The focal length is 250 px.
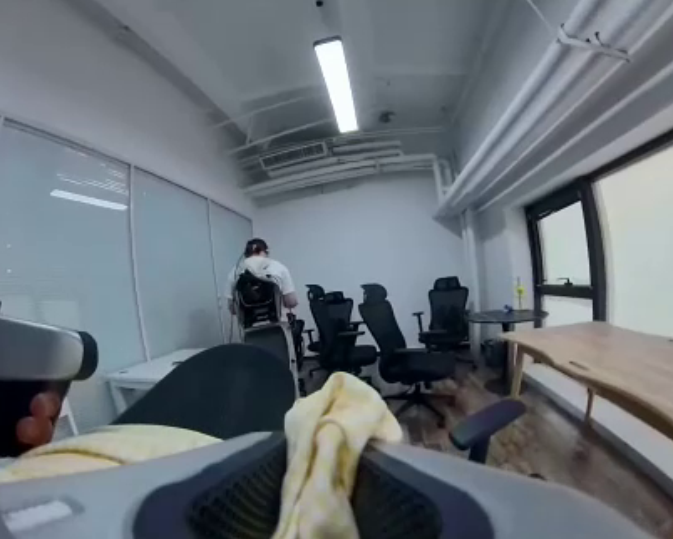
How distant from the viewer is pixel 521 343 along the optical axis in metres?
1.29

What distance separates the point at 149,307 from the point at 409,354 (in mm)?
2325

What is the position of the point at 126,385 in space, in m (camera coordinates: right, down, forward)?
(-1.458, 0.764, 1.283)

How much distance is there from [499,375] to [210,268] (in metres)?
3.81

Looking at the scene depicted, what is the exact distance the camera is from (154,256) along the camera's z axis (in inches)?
81.91

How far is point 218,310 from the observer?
2.95m

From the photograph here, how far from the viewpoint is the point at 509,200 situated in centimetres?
271.3

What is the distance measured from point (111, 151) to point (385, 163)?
3401mm

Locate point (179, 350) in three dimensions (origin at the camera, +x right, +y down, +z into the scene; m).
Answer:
(-1.529, 0.759, 2.101)

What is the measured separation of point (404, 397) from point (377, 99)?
3.68m

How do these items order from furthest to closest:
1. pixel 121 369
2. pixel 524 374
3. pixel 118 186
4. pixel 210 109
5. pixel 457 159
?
pixel 457 159, pixel 210 109, pixel 524 374, pixel 118 186, pixel 121 369

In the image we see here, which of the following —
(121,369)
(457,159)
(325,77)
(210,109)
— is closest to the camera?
(121,369)

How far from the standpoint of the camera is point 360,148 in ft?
12.36

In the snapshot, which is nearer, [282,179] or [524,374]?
[524,374]

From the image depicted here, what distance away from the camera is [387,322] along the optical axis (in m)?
2.32

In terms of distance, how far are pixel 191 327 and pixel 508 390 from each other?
3451 mm

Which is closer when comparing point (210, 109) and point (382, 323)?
point (382, 323)

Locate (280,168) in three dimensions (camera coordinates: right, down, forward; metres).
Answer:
(-0.844, -1.600, 3.849)

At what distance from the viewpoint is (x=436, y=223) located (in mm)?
3961

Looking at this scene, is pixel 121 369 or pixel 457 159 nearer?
pixel 121 369

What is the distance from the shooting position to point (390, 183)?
13.497 feet

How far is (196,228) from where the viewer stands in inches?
109.98

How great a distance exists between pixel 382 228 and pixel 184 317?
3112mm
